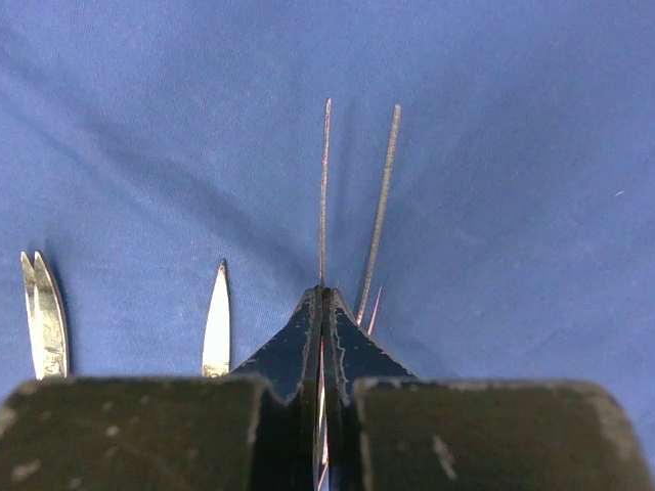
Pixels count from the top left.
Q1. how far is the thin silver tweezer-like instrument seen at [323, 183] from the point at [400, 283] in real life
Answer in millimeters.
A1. 48 millimeters

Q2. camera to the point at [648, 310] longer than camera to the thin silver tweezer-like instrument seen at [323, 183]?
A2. yes

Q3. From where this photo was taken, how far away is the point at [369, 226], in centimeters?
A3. 16.1 centimeters

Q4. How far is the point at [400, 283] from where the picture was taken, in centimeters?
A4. 16.8 centimeters

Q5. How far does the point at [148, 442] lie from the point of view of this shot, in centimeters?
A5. 3.1 centimeters

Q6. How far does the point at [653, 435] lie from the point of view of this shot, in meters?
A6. 0.198 meters

